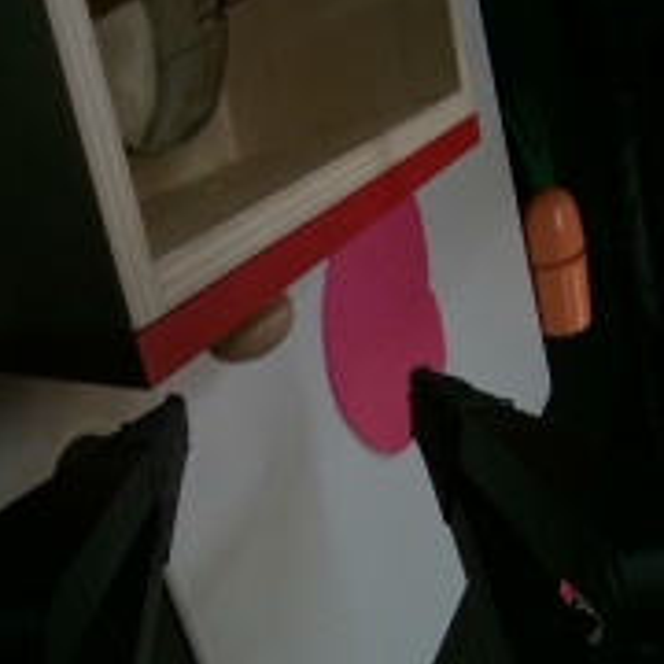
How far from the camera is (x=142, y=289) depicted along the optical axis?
8.0 centimetres

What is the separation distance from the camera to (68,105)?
0.072 meters

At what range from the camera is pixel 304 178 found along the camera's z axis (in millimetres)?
112

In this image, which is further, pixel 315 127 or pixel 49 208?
pixel 315 127

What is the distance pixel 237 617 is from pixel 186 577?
2.7 cm

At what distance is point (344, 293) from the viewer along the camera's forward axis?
0.844ft

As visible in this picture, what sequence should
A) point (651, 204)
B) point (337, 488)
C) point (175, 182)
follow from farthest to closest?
1. point (651, 204)
2. point (337, 488)
3. point (175, 182)

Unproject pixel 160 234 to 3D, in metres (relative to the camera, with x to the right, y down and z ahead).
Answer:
(-0.032, -0.013, 0.103)

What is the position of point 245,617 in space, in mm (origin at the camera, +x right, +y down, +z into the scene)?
(-31, 77, 207)

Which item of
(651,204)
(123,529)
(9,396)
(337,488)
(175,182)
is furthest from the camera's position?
(651,204)

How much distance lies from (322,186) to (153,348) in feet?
0.152

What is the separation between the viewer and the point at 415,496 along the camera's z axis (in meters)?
0.297

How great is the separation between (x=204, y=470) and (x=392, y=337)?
0.121 meters

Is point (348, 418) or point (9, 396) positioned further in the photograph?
point (348, 418)

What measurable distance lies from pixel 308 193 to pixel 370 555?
0.185m

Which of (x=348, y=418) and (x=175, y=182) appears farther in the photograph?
(x=348, y=418)

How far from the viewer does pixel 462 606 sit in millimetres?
341

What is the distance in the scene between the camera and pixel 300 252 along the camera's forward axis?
4.25 inches

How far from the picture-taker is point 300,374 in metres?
0.234

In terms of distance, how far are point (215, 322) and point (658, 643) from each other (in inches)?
2.70

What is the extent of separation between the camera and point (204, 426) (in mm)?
195

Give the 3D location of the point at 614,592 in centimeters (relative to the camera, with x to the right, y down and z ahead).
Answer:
(3.6, 2.5, 7.7)

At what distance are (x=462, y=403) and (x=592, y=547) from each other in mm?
45
